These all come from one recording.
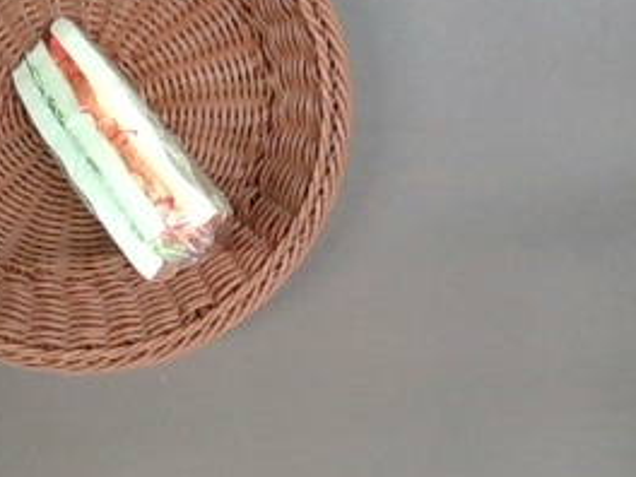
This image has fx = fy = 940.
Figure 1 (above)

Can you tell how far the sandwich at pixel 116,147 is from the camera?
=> 0.452m
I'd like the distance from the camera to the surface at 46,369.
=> 0.522m
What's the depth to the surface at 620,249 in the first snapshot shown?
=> 0.626m
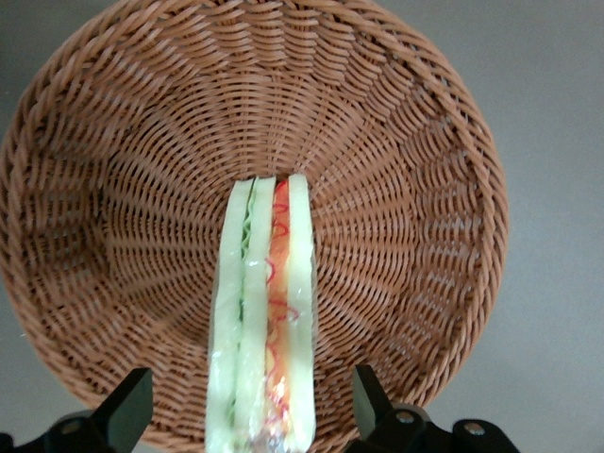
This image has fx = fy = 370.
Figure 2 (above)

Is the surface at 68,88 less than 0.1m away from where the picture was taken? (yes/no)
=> no
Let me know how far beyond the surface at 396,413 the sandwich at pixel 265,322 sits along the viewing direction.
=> 0.069m
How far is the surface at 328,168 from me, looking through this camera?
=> 0.240m
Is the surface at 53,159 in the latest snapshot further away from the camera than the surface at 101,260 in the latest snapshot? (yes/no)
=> no
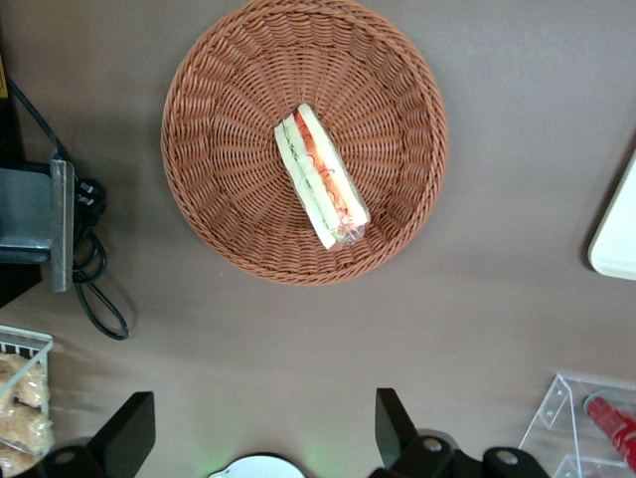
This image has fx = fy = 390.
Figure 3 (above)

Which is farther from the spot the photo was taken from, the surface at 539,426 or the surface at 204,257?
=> the surface at 539,426
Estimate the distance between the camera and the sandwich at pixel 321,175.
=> 0.367m
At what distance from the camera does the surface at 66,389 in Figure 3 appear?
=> 0.599m
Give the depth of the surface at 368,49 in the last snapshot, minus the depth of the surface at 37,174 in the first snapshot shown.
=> -0.151m
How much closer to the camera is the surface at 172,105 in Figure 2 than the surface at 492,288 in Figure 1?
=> 0.387m
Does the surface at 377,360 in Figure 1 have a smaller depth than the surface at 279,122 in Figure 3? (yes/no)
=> no
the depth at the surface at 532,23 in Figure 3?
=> 0.392m
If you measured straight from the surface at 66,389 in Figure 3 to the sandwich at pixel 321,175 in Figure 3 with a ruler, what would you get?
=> 0.545m
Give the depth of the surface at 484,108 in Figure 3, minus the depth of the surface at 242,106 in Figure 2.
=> 0.193m
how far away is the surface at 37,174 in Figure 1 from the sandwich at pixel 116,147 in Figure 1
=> 0.098m
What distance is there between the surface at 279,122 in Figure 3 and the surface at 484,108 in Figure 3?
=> 0.228m
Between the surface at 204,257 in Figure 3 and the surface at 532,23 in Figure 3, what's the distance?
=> 0.456m
